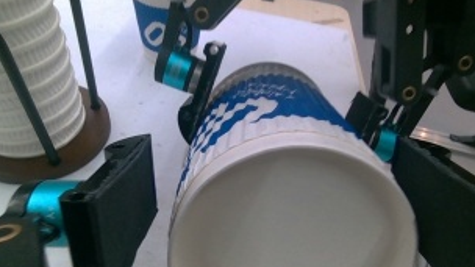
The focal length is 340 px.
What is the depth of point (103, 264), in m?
0.074
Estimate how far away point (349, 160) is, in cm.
6.9
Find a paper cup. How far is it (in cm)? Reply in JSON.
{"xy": [292, 231], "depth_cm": 7.6}
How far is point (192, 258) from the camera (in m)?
0.078
